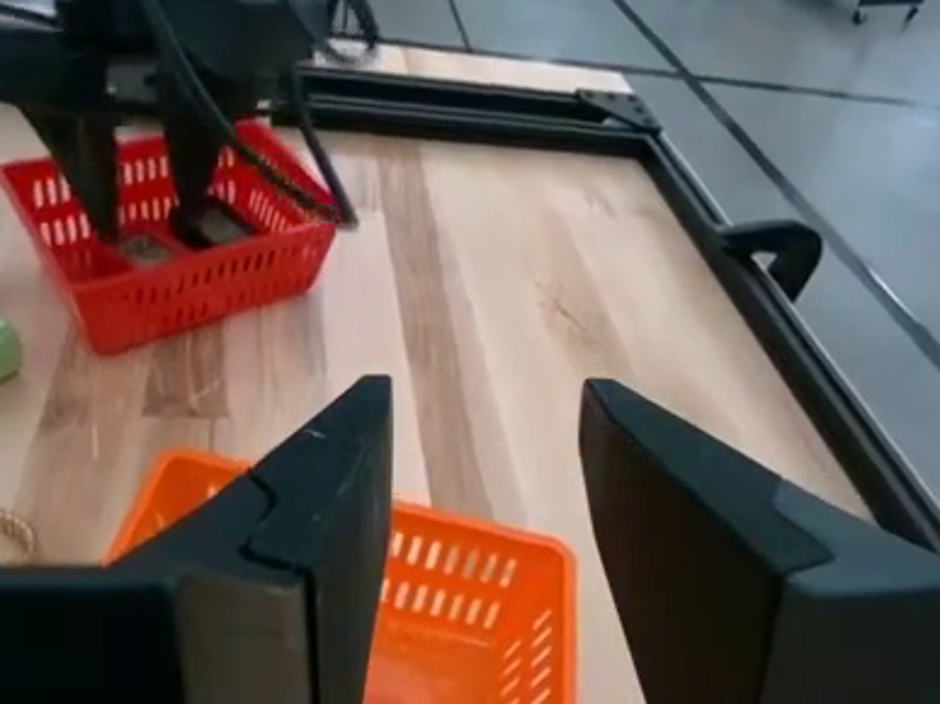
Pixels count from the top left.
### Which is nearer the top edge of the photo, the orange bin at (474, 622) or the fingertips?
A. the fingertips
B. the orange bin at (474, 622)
A. the fingertips

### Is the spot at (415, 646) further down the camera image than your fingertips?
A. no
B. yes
B. yes

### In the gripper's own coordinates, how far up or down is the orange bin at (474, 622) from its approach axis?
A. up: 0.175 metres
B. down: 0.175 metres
B. down: 0.175 metres

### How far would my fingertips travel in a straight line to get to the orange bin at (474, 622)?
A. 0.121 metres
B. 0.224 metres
B. 0.224 metres

